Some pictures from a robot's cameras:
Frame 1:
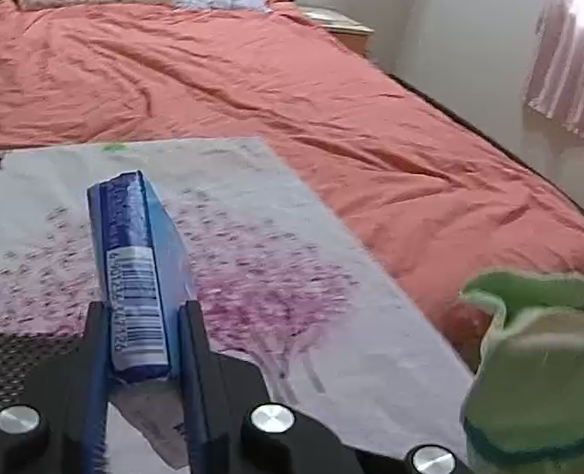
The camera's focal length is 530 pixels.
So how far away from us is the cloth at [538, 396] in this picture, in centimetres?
17.1 centimetres

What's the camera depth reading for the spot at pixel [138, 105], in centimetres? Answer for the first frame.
114.8 centimetres

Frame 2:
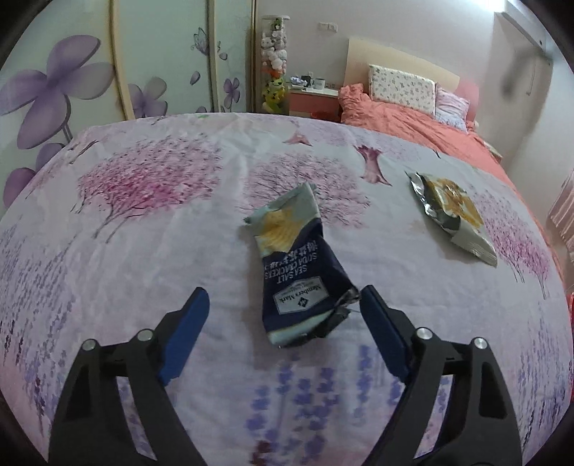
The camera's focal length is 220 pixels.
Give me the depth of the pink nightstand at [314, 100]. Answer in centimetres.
157.9 centimetres

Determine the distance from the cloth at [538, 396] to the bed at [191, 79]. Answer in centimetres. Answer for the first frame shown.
134.0 centimetres

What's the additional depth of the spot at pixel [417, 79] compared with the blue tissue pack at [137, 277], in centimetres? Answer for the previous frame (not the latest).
307.4 centimetres

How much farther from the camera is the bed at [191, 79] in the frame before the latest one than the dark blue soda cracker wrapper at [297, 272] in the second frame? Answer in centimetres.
124.6 centimetres

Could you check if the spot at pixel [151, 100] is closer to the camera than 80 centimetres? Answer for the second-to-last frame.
nope

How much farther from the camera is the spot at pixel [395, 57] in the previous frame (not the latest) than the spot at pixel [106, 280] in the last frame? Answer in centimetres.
311.8 centimetres

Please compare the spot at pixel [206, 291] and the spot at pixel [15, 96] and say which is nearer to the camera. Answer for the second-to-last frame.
the spot at pixel [206, 291]

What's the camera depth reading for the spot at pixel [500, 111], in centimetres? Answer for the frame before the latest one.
276.4 centimetres

